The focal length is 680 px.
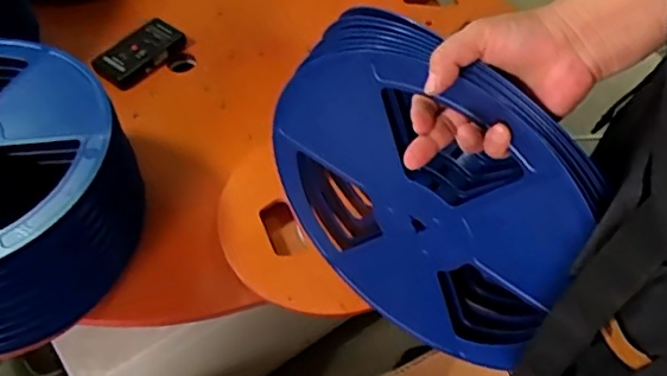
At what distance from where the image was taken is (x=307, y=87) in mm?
539

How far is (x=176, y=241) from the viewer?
800mm

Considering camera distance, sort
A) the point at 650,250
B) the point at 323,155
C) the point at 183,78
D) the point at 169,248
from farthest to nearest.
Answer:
the point at 183,78, the point at 169,248, the point at 323,155, the point at 650,250

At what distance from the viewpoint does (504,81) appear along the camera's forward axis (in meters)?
0.45

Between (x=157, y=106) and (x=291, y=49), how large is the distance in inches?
8.73

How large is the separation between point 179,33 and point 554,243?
69.6cm

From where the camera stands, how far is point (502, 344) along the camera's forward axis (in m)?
0.60

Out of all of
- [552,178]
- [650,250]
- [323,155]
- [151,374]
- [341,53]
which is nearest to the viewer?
[650,250]

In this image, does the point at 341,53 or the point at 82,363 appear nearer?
the point at 341,53

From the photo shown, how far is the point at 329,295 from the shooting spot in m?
0.76

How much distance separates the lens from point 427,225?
22.33 inches

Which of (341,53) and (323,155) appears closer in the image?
(341,53)

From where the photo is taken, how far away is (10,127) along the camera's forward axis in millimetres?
689

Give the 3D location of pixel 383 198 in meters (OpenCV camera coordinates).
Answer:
(0.043, 0.009, 0.577)

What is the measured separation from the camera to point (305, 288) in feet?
2.48

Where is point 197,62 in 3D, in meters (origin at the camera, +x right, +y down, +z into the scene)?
(-0.202, -0.187, 1.017)

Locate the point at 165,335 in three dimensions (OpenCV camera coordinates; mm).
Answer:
(-206, 181, 848)

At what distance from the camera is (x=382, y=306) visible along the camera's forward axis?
65.7cm

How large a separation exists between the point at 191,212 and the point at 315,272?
0.556 ft

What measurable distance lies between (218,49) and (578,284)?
74.8 centimetres

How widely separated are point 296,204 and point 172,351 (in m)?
0.34

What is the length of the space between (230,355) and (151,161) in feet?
1.07
